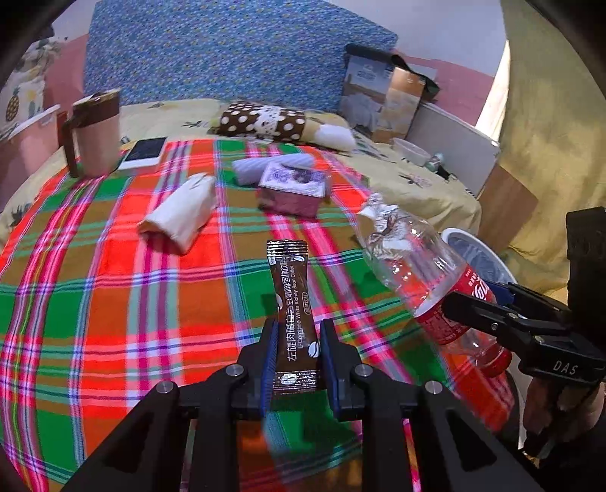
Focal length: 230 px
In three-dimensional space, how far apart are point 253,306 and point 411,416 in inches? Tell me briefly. From point 253,306 to point 411,416 it is 5.5 inches.
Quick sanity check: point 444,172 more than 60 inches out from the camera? No.
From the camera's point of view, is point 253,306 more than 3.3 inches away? Yes.
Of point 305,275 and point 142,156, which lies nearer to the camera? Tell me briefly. Checking point 305,275 against point 142,156, the one with less depth is point 305,275.
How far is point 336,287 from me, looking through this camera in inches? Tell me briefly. Seen from the camera, point 336,287 lies at a depth of 8.4 inches.
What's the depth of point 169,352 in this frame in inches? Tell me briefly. Point 169,352 has a depth from the camera of 5.2 inches.
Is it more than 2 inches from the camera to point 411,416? Yes.
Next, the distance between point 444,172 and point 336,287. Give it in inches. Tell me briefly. The estimated distance from point 336,287 to point 444,172 is 47.3 inches.
